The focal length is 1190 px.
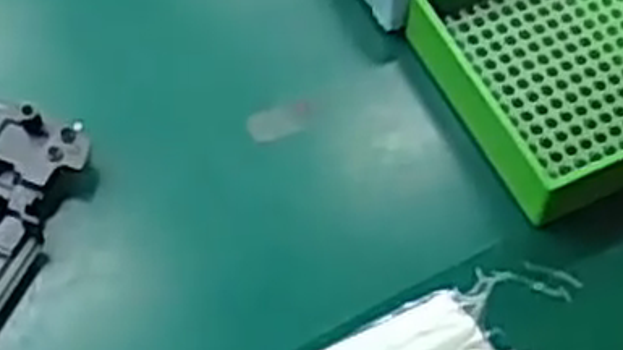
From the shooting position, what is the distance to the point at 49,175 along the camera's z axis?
38.2cm

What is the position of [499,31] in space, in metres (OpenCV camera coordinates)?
(0.066, -0.051, 0.417)

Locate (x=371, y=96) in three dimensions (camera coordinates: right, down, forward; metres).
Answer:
(0.029, -0.038, 0.571)

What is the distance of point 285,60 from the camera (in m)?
0.531

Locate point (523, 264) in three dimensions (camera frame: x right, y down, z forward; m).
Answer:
(0.068, 0.029, 0.382)

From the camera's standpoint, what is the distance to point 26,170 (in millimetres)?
385

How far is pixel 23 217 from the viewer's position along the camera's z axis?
372 millimetres

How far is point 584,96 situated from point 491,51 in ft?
0.119

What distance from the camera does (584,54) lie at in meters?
0.412

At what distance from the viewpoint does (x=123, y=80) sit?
50.7 centimetres

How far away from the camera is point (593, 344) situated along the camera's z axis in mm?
369

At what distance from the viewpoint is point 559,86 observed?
405 millimetres

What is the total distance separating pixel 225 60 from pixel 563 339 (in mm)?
212

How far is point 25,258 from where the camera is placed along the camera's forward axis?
37.4 cm

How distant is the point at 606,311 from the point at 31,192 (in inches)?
7.32

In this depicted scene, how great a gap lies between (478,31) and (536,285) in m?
0.094
